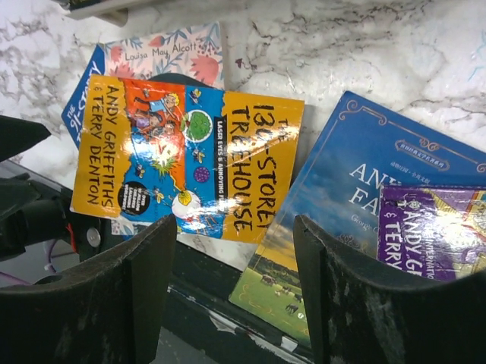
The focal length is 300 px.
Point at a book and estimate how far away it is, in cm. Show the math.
Location: (201, 155)
Edge pixels: (80, 144), (290, 173)
Size in the image = √((290 - 80)² + (173 - 144)²) = 212 px
Actual size ≈ 19.5 cm
Distance = focal length × actual size / size in the image = 300 × 19.5 / 212 = 27.6 cm
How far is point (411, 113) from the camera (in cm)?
22.6
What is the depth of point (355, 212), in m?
0.239
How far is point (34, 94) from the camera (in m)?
0.466
